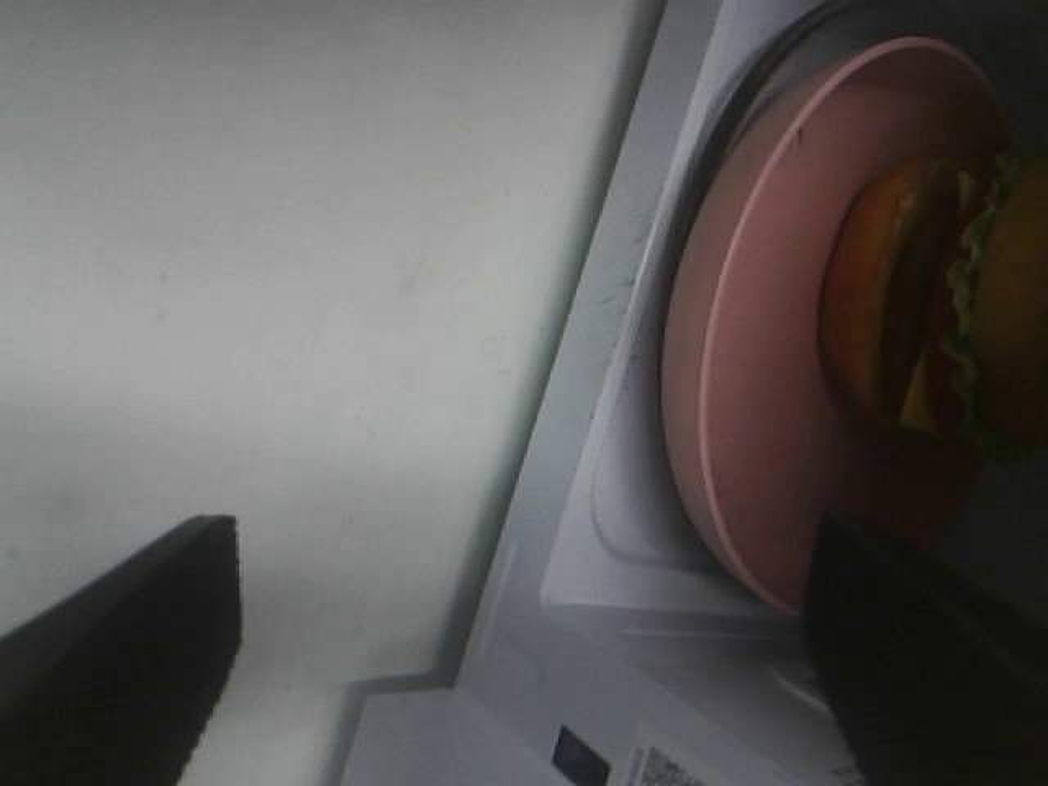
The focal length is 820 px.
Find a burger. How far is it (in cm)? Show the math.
Position in the image: (934, 307)
Edges: (933, 158), (933, 434)
Size in pixels = 434 - 158 = 276 px
True size ≈ 10.6 cm
Depth = focal length · true size / size in pixels = 820 · 10.6 / 276 = 31.5 cm
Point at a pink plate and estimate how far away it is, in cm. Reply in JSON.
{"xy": [744, 293], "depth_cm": 31.3}
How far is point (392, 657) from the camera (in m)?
0.293
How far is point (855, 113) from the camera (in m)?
0.319
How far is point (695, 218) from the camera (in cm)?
27.8
